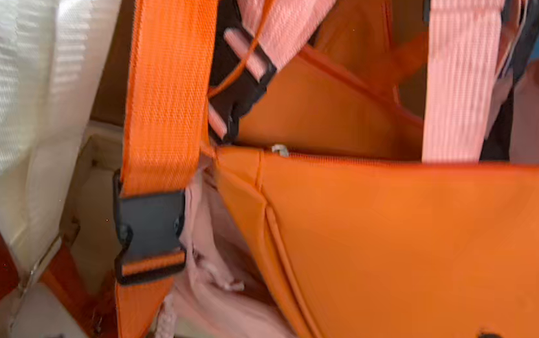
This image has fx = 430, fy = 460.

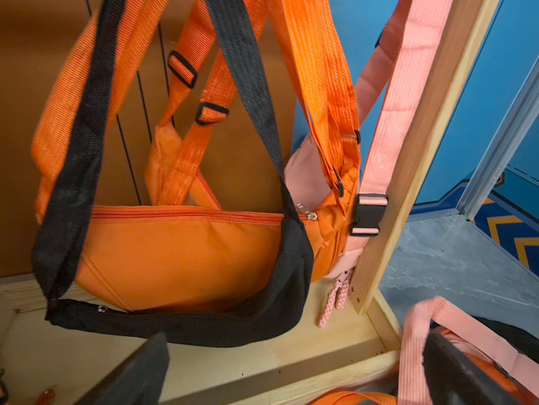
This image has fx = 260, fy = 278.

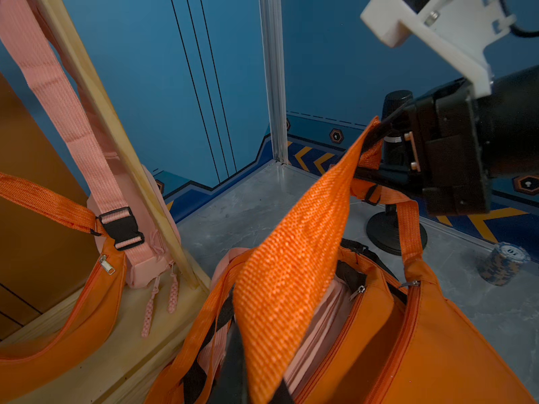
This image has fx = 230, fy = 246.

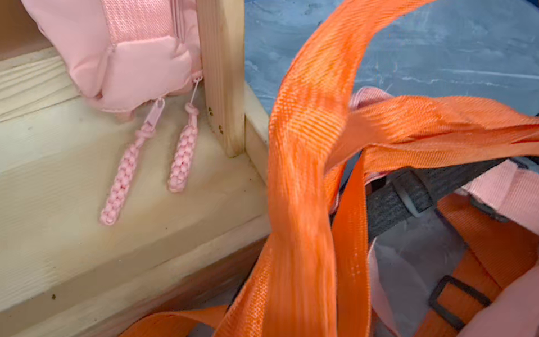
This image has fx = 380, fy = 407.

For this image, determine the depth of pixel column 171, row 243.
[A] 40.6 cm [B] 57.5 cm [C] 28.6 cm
[C]
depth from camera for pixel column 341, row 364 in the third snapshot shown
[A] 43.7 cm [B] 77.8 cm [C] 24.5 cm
[C]
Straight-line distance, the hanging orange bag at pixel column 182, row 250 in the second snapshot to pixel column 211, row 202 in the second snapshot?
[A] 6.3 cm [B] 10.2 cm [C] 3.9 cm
[A]
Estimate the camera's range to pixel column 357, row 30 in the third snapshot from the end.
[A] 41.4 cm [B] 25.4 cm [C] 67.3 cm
[A]
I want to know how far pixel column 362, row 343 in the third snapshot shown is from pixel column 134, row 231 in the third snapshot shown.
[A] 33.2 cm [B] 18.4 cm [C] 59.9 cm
[A]
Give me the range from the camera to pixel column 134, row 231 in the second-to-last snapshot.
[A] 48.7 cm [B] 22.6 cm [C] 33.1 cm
[C]
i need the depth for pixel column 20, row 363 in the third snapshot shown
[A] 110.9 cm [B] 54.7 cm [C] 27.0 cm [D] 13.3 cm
[C]
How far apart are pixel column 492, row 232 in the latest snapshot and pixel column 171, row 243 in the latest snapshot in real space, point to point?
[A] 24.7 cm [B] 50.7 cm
[A]
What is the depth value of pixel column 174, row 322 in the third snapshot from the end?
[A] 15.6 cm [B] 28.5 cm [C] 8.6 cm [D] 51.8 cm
[B]
